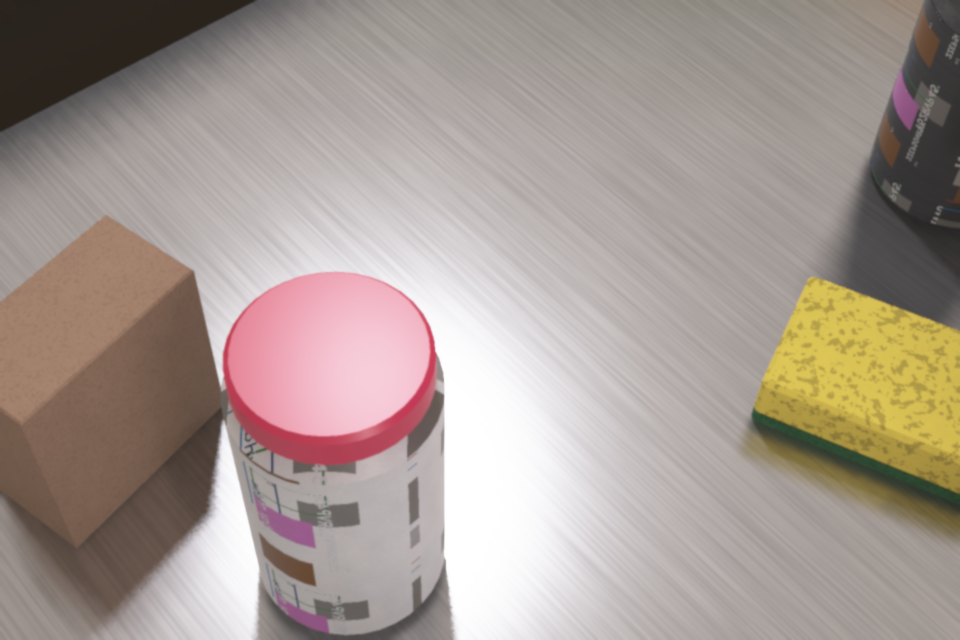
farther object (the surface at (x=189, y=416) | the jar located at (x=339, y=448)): The surface at (x=189, y=416)
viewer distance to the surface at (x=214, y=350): 585 mm
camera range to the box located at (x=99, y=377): 482 mm
